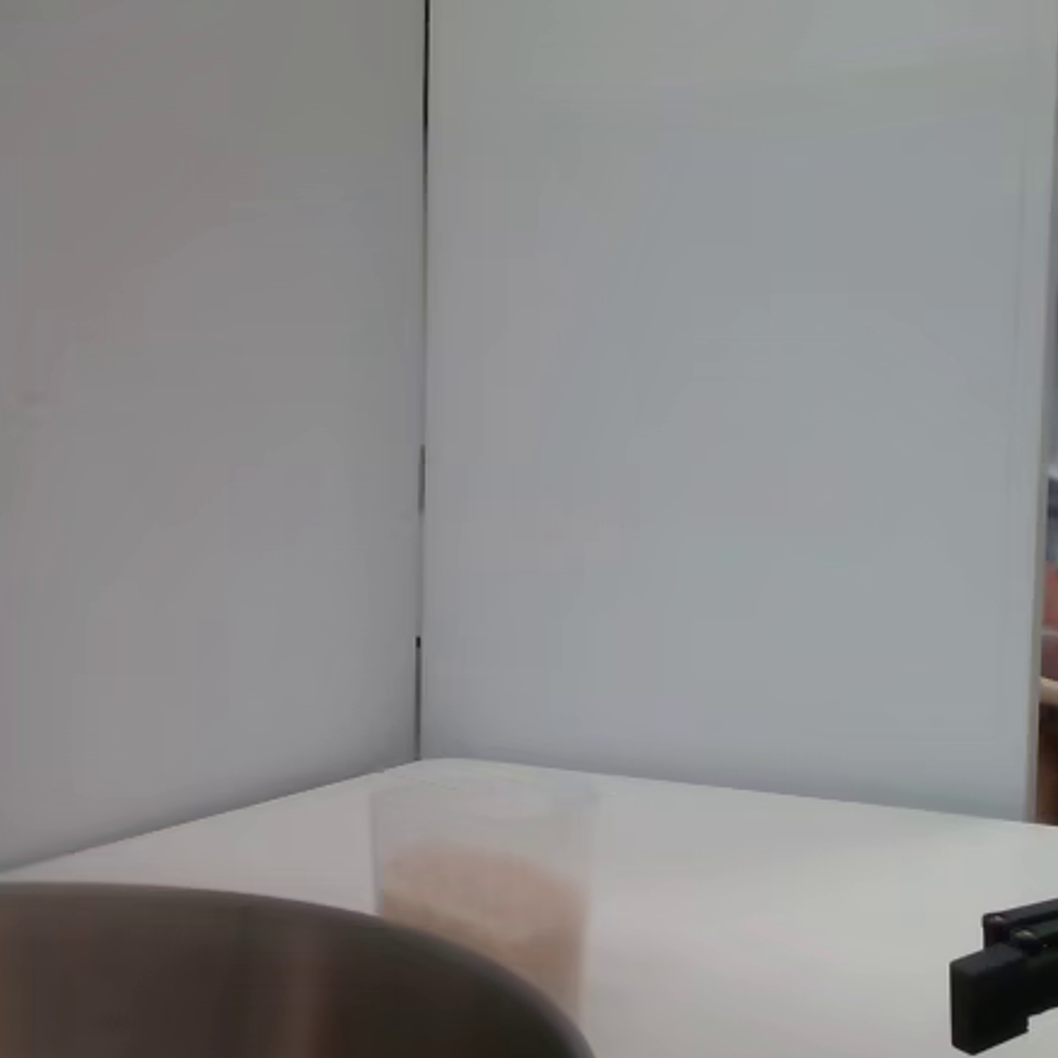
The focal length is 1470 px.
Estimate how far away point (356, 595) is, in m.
0.90
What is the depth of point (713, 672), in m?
0.88
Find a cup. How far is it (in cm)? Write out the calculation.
Pixel: (481, 851)
Opposite edges: (377, 880), (589, 895)
Apparent size = √((589 − 377)² + (895 − 880)²) = 213 px
Physical size ≈ 6.4 cm
Depth = focal length × physical size ÷ apparent size = 1470 × 6.4 ÷ 213 = 44.2 cm
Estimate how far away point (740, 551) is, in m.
0.87
